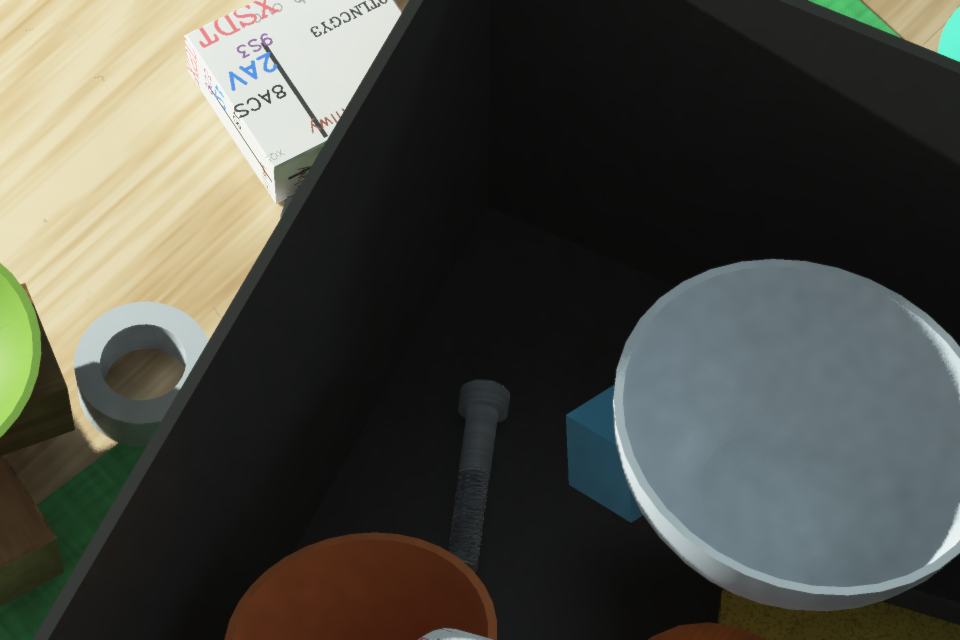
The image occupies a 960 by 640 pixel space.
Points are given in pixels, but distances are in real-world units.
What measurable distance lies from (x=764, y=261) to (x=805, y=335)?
3.4 centimetres

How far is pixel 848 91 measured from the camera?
1.43 metres

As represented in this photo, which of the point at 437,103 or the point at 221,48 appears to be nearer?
the point at 437,103

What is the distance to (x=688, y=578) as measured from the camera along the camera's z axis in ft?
5.04

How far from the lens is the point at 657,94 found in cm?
148.4

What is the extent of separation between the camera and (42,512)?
155.1cm

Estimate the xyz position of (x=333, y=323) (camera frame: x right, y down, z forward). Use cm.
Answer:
(-5.1, 0.1, 145.9)

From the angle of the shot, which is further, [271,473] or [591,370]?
[591,370]

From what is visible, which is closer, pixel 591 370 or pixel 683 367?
pixel 683 367

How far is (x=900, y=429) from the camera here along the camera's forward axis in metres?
1.42

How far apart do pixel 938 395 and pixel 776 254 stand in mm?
146

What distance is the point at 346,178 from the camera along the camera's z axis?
1.40 meters

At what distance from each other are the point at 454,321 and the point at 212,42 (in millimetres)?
146

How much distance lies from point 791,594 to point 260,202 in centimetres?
35.8

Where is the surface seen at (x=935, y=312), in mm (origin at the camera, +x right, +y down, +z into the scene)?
(165, -3, 1521)

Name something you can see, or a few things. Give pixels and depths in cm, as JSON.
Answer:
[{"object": "box", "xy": [286, 76], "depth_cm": 161.1}]

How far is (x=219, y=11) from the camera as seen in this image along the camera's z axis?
5.438ft

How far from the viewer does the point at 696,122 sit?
4.882 feet
